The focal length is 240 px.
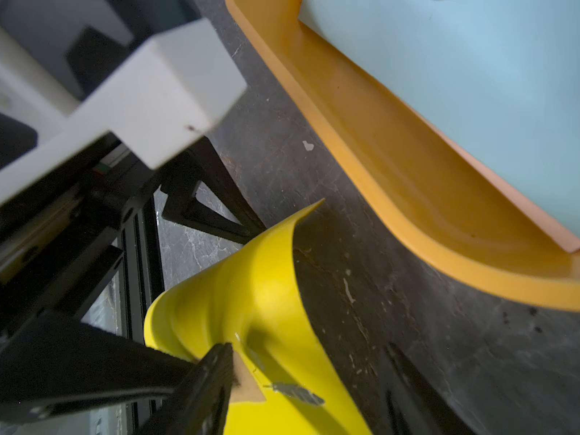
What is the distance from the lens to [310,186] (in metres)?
0.170

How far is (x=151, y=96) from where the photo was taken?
62 millimetres

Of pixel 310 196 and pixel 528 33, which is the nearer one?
pixel 528 33

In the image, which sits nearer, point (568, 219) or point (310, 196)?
point (568, 219)

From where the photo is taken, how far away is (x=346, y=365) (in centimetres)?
13.5

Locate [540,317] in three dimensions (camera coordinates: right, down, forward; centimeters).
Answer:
(10.4, 3.9, 9.4)

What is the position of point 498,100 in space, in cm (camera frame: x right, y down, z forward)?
(8.6, -4.5, 9.4)

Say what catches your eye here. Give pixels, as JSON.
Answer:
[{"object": "yellow envelope", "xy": [264, 282]}, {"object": "orange-yellow storage box", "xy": [396, 181]}]

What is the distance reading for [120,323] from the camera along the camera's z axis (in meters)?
0.277

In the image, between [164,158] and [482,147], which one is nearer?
[164,158]

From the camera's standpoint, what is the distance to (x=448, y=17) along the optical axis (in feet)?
0.336

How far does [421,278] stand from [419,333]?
0.025 meters

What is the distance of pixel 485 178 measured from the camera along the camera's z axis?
109mm

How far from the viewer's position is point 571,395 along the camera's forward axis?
0.282ft

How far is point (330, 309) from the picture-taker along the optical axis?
14.6 centimetres

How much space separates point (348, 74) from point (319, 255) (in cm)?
11.5

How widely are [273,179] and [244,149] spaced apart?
1.82 inches

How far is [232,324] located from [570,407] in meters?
0.136
